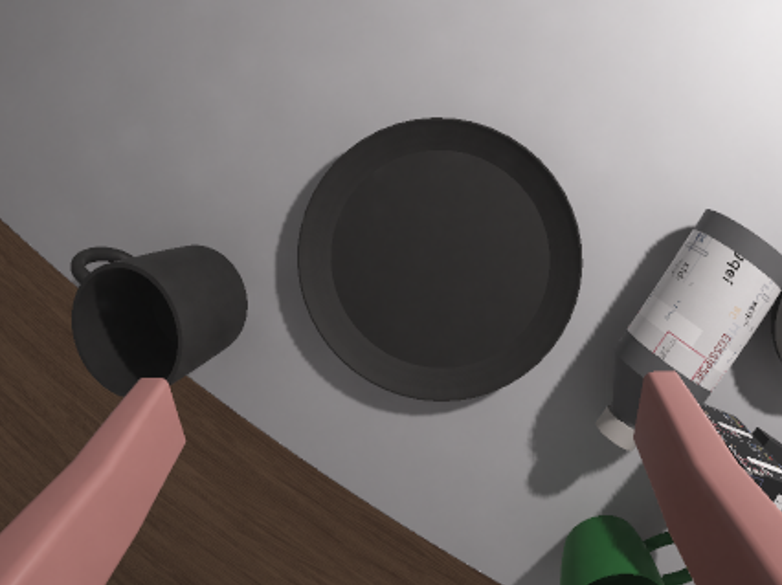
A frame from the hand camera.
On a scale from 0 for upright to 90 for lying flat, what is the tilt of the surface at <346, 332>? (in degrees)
~62°

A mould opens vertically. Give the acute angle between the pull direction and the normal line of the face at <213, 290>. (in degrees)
~89°

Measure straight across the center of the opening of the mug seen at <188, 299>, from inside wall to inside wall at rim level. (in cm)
~7.6 cm

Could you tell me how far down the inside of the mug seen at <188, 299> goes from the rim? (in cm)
~9.0 cm

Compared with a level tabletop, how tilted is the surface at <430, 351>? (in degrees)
~0°

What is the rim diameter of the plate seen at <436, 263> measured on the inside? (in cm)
~17.7 cm

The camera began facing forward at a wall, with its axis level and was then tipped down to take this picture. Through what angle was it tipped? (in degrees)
~75°

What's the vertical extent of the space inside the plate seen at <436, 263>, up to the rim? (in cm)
~1.1 cm

